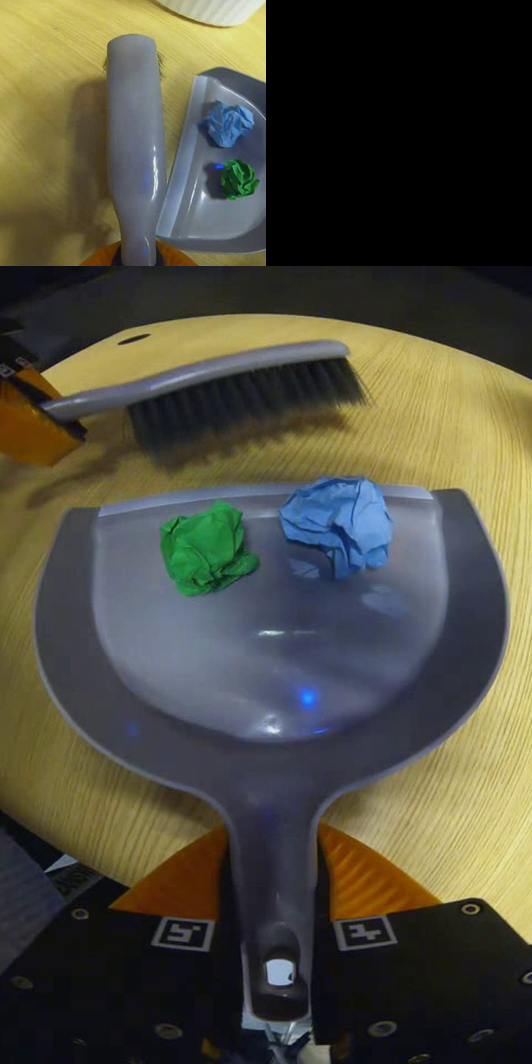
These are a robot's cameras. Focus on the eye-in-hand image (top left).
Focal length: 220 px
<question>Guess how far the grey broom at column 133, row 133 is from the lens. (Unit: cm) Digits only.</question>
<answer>10.9</answer>
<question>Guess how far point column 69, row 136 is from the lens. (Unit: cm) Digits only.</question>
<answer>21.3</answer>
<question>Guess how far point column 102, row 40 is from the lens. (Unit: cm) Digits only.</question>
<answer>25.3</answer>
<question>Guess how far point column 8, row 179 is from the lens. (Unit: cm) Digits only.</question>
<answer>19.4</answer>
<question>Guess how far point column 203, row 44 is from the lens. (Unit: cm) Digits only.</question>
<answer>26.9</answer>
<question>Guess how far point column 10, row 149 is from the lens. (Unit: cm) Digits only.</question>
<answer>20.5</answer>
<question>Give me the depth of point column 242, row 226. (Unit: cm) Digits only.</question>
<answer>19.7</answer>
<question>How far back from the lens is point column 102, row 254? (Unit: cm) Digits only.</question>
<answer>11.0</answer>
